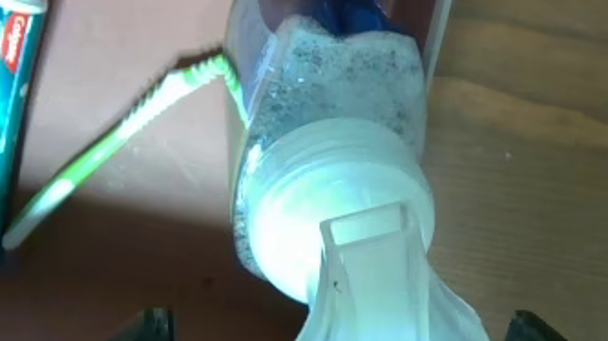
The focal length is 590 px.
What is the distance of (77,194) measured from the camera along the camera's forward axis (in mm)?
260

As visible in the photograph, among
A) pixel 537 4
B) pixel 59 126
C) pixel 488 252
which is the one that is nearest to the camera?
pixel 537 4

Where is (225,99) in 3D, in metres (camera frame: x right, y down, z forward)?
(-0.032, -0.029, 0.242)

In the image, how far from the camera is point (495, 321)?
283 mm

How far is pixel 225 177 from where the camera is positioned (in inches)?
10.04

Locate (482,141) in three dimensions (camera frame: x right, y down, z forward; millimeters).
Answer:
(77, -13, 250)

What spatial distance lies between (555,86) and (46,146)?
8.42 inches

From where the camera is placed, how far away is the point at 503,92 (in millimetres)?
242

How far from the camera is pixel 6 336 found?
0.235m

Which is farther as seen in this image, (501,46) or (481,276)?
(481,276)

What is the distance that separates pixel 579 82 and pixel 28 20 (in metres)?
0.216

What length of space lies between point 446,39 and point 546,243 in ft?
0.351

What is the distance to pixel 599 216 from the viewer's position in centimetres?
26.1

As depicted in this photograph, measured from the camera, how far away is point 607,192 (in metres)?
0.257

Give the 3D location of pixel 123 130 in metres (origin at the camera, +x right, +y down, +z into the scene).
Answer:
(-0.074, -0.017, 0.248)

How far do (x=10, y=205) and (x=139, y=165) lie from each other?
0.059m

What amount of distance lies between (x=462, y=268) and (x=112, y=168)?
0.532 feet

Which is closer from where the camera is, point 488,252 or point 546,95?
point 546,95

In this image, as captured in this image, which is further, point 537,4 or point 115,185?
point 115,185

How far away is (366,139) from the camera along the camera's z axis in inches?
4.94

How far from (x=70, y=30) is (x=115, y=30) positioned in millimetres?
18

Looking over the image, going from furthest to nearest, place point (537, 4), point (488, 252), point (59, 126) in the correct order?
point (488, 252) > point (59, 126) > point (537, 4)

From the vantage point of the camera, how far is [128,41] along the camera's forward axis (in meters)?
0.235
